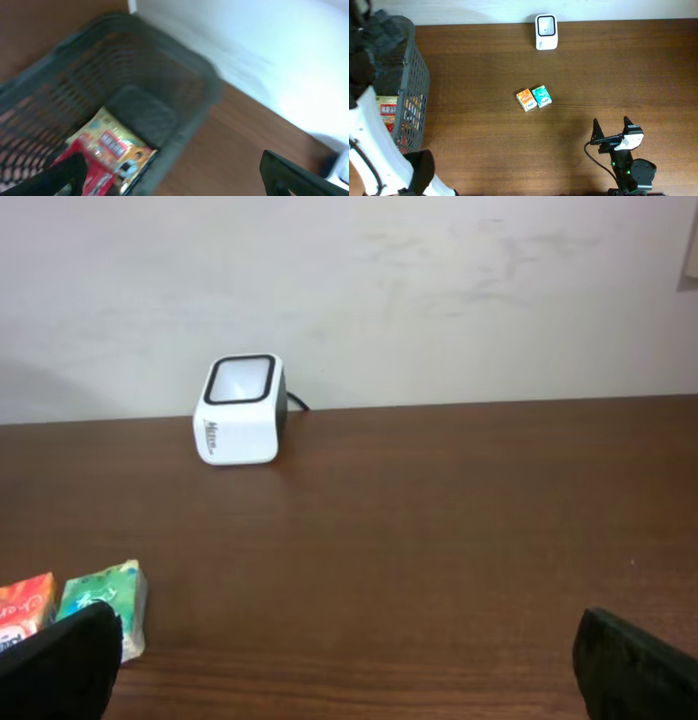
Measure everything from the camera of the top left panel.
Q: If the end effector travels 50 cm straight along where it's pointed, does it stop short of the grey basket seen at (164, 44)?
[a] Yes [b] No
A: b
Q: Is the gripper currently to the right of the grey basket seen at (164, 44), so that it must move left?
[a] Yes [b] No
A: a
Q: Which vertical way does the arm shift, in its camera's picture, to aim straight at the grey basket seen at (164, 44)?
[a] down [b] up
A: b
